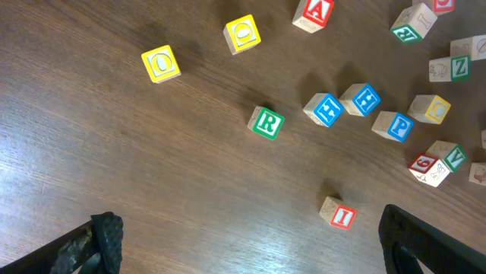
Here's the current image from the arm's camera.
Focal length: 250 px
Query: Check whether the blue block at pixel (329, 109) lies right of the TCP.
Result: yes
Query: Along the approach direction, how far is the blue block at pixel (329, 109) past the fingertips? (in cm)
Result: about 21.1 cm
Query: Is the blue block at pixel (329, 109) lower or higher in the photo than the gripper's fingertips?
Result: higher
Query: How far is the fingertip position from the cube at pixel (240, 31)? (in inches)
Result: about 8.7 in
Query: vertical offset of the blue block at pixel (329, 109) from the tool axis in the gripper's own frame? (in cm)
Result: down by 2.8 cm
